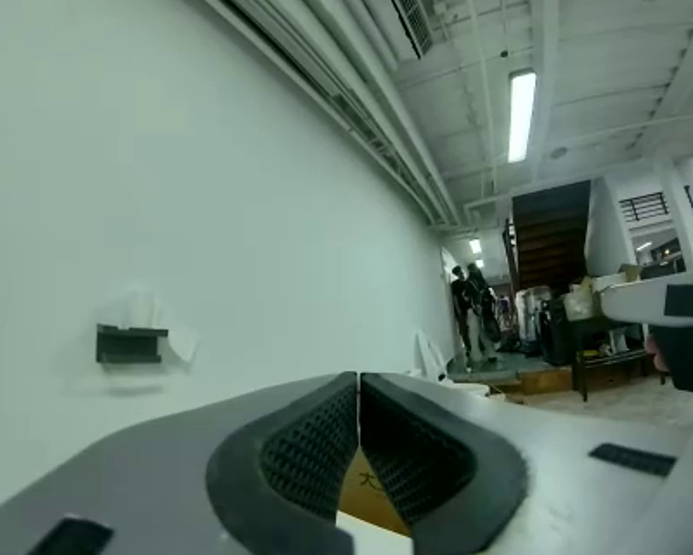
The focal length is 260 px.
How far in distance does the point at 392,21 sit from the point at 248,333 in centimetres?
177.1

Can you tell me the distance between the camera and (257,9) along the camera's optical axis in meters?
0.903

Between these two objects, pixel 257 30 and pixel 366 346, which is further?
pixel 366 346

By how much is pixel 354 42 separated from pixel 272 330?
1.538m

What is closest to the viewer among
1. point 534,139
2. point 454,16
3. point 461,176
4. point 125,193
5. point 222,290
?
point 125,193

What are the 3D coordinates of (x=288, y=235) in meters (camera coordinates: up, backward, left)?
(0.204, -1.247, 0.284)

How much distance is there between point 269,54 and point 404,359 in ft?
8.027

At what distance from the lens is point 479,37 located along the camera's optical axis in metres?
1.143

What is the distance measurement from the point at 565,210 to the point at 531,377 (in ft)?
8.730

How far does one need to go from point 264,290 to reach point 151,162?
63.9cm

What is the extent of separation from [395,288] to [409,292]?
38.6 centimetres

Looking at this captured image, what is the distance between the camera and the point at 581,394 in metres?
2.223

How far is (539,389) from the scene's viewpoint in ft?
8.602

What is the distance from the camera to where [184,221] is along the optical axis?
2.627ft

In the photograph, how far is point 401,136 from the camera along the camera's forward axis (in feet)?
6.550

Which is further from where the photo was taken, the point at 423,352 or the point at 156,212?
the point at 423,352

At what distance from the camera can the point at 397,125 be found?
1873 mm

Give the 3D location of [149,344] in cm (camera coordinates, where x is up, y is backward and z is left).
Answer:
(-20.4, -65.6, 56.0)

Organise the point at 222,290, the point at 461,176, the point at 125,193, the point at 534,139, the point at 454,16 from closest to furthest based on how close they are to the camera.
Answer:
the point at 125,193 < the point at 222,290 < the point at 454,16 < the point at 534,139 < the point at 461,176

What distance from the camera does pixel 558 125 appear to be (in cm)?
203.1

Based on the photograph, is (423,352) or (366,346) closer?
(366,346)

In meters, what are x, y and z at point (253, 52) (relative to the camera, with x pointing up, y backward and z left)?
(1.235, -1.110, 0.538)

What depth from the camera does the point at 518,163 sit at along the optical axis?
2.723 meters
